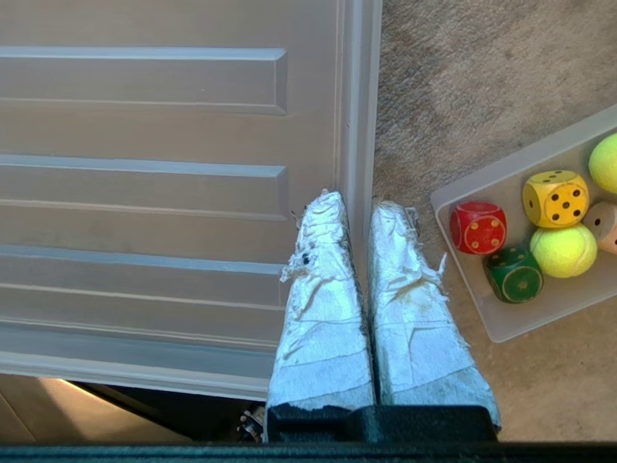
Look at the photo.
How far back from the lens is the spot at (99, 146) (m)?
0.254

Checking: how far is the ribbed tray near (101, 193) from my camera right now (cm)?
26.5

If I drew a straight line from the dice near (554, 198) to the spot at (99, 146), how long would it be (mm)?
412

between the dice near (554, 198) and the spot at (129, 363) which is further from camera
dice near (554, 198)

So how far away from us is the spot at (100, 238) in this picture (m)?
0.275

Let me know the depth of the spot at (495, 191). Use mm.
455

